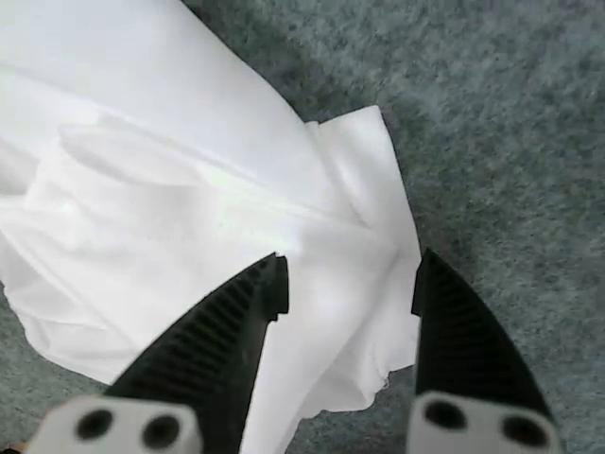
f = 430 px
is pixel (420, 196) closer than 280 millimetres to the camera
yep

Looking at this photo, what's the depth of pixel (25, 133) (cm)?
Along the camera's viewing axis, pixel (25, 133) is 15.3 centimetres out.

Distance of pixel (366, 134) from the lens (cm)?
The depth of pixel (366, 134) is 14.1 centimetres.

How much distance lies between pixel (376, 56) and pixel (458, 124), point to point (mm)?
Measured point to point, pixel (376, 56) and pixel (458, 124) are 35 millimetres apart.

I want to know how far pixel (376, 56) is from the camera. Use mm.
The camera is separated from pixel (376, 56) by 134 millimetres.

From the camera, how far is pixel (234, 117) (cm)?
Pixel (234, 117) sits 13.8 centimetres from the camera.

